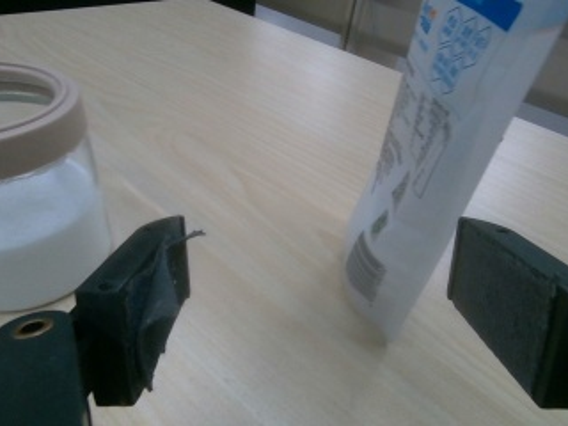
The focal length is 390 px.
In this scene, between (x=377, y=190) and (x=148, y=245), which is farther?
(x=377, y=190)

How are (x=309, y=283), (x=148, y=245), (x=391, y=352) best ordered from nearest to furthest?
(x=148, y=245), (x=391, y=352), (x=309, y=283)

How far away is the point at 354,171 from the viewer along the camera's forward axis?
316 mm

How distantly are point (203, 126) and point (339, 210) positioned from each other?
0.492 feet

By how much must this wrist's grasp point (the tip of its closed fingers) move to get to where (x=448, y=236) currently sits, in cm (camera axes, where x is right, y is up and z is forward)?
(5.2, -0.2, 3.1)

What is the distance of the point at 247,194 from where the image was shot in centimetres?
27.5

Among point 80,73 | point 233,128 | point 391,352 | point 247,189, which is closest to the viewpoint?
point 391,352

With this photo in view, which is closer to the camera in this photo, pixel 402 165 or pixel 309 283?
pixel 402 165

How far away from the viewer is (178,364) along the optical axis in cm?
17.4

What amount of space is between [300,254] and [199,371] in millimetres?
92

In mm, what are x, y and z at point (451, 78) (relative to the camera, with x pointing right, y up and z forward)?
(56, 45, 128)

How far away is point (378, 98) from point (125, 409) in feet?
1.29

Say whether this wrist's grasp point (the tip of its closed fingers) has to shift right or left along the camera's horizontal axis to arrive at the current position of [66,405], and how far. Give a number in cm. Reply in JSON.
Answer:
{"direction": "left", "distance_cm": 3.6}

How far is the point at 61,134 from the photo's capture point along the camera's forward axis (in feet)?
0.49

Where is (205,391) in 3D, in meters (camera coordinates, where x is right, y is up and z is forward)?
(-0.034, -0.077, 0.167)

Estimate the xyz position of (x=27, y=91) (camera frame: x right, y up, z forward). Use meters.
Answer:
(-0.118, 0.056, 0.176)

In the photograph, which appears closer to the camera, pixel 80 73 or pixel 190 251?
pixel 190 251

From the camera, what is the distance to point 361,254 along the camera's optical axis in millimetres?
188

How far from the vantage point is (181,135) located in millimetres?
328

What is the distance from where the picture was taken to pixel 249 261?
0.743 ft

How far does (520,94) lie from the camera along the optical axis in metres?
0.11

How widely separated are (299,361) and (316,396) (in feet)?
0.06

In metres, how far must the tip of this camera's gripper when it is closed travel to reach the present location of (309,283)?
0.11

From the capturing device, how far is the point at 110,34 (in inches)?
19.32

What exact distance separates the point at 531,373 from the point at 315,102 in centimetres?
37.3

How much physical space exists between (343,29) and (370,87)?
5.066 ft

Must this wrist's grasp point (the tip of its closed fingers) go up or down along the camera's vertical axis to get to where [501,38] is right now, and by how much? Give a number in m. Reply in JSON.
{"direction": "up", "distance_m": 0.055}
